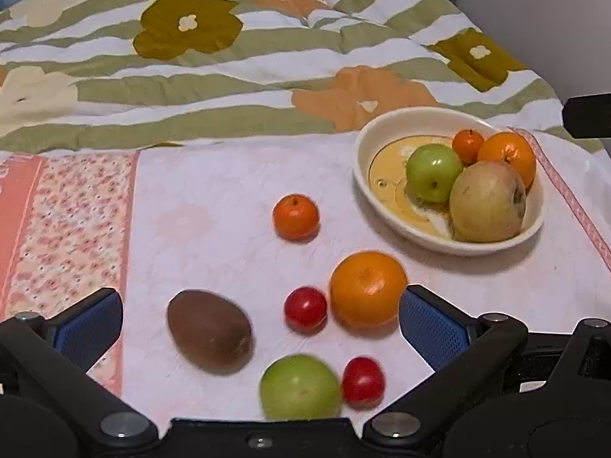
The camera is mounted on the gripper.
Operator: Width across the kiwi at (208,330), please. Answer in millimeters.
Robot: 68 mm.
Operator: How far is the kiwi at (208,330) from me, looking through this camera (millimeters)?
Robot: 293 mm.
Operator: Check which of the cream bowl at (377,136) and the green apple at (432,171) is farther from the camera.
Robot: The cream bowl.
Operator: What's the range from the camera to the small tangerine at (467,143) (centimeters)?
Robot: 43.5 cm.
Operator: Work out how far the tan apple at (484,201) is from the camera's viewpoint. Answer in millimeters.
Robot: 334 mm.
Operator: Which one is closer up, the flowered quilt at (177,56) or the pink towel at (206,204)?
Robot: The pink towel.
